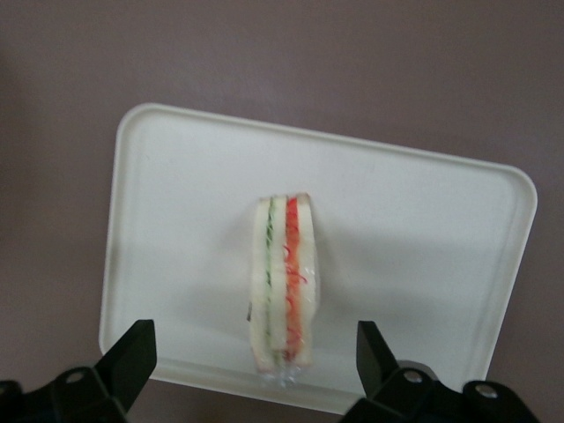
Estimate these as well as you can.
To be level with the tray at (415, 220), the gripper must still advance 16 cm.
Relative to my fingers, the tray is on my right.
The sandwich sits 10 cm from the gripper's fingertips.
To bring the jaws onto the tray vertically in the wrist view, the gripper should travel 2 cm up.
